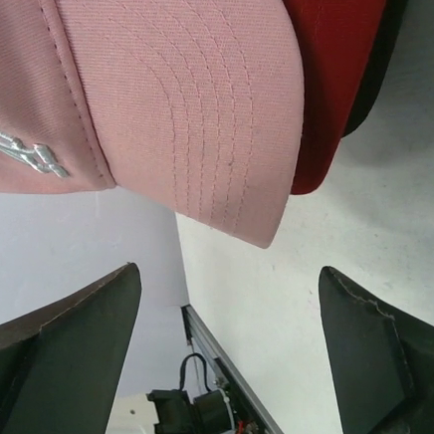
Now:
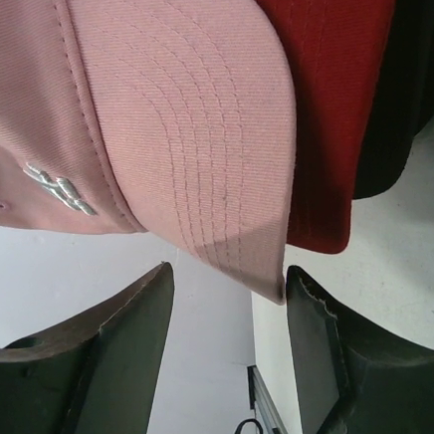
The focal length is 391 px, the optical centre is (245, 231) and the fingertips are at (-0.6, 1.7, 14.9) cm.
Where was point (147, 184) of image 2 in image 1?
[141, 148]
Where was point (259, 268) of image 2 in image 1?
[258, 223]
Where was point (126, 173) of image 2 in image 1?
[115, 137]
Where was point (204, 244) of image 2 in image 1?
[200, 203]
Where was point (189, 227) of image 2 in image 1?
[186, 188]
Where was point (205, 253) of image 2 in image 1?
[198, 210]
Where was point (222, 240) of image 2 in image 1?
[222, 200]
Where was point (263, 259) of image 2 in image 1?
[263, 216]
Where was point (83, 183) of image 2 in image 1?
[64, 149]
